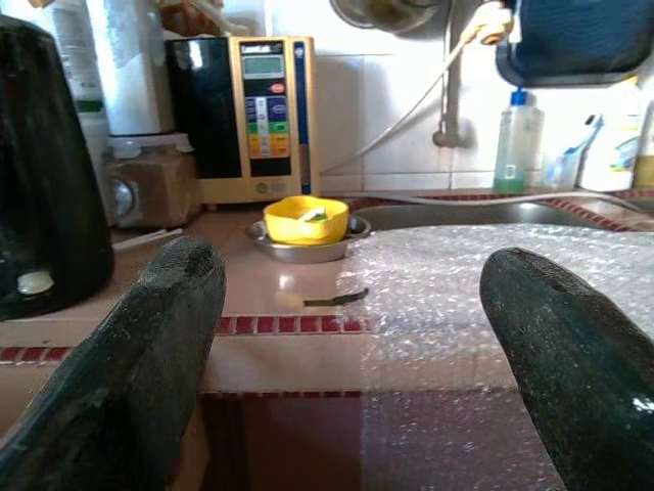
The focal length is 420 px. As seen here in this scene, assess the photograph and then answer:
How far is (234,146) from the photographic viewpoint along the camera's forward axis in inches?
27.83

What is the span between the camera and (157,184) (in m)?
0.613

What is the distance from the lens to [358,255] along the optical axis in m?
0.454

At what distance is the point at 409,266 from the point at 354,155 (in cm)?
50.3

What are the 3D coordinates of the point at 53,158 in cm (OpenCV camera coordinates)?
(-25.9, -7.8, 38.3)

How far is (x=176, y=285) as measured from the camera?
75mm

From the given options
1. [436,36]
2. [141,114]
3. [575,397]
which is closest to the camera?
[575,397]

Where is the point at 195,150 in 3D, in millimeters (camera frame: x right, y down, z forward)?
(-230, -157, 707)

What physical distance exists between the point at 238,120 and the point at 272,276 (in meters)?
0.342

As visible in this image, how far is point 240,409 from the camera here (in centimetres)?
42.3

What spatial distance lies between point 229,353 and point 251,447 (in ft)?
0.467

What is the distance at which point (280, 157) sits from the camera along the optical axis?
0.718 meters

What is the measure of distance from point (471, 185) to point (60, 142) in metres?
0.773

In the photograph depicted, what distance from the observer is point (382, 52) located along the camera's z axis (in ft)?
2.710

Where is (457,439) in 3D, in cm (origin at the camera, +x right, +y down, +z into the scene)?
(13.3, 20.6, 42.3)

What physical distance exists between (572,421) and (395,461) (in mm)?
439

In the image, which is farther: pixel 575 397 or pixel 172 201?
pixel 172 201

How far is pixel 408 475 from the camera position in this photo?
46.0 cm

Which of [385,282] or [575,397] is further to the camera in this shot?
[385,282]

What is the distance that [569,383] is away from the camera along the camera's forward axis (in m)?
0.067

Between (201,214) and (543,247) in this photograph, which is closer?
(543,247)

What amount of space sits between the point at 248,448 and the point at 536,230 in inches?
16.21

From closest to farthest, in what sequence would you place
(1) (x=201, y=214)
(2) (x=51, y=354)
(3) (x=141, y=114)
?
(2) (x=51, y=354)
(3) (x=141, y=114)
(1) (x=201, y=214)
